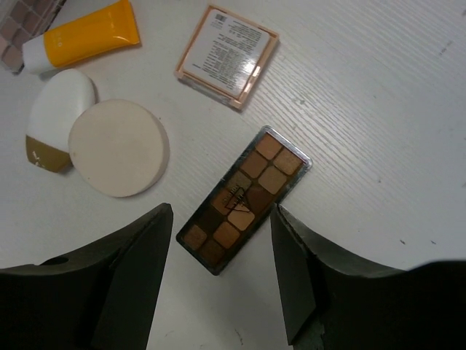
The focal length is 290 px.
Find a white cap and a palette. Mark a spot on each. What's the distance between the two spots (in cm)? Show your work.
White cap: pixel (38, 63), depth ≈ 27.4 cm
Palette: pixel (271, 165), depth ≈ 24.2 cm
Difference in the image plane ≈ 24.4 cm
Depth difference = 27.4 - 24.2 = 3.2 cm
Total distance = √(difference in the image plane² + depth difference²) = √(24.4² + 3.2²) = 24.6 cm
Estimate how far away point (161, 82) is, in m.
0.266
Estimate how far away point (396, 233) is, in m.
0.228
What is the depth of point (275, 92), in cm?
24.5
